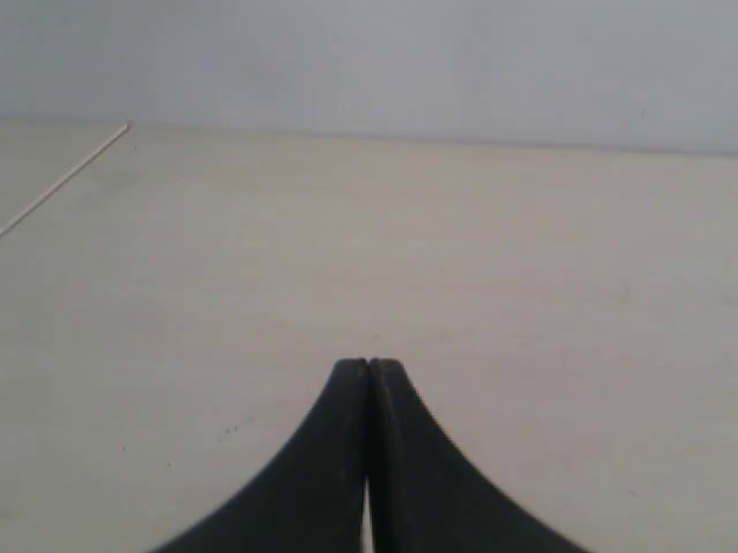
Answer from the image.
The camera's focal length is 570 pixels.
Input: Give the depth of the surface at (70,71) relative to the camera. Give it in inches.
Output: 25.9
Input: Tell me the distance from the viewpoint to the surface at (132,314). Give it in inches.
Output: 16.5
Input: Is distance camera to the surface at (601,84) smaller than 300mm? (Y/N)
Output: N.
